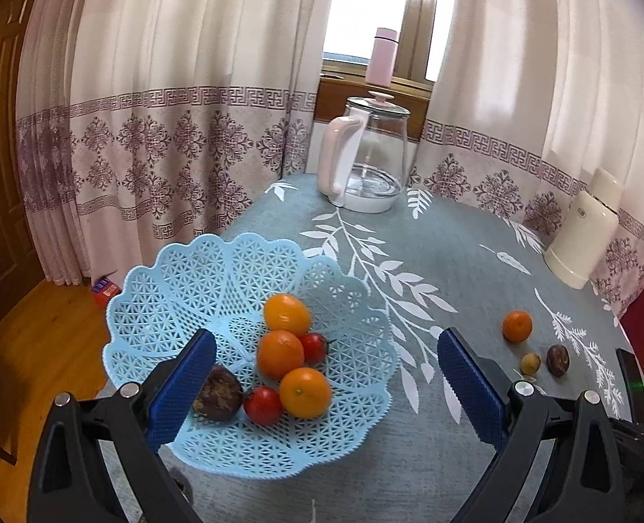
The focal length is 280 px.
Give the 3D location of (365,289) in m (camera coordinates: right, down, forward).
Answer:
(0.038, 0.025, 0.243)

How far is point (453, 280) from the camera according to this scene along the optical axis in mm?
352

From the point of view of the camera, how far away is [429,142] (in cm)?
54.4

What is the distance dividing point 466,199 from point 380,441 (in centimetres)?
63.3

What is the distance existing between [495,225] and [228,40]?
0.763m

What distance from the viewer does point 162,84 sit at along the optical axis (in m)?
0.515

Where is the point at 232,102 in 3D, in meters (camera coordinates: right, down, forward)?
(-0.218, -0.383, 0.568)

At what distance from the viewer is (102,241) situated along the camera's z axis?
91.2 centimetres

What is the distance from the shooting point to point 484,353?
0.844 ft

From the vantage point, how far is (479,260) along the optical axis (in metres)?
0.400

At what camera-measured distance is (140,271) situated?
0.620 ft

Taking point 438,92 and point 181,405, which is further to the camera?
point 438,92

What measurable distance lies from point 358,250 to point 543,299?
321mm

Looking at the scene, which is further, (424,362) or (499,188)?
(499,188)

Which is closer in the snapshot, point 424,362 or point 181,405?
point 181,405

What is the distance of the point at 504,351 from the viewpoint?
260mm

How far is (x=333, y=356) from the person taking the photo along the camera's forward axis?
0.228 meters

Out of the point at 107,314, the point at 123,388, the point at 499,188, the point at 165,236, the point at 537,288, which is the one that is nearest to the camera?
the point at 123,388

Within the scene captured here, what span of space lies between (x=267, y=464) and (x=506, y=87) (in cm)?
77.2

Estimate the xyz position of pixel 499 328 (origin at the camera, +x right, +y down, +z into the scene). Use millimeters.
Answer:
(222, 86, 289)

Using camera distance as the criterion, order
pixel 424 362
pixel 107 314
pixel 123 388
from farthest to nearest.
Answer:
pixel 424 362 → pixel 107 314 → pixel 123 388

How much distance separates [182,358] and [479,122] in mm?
706

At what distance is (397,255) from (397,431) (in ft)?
0.805
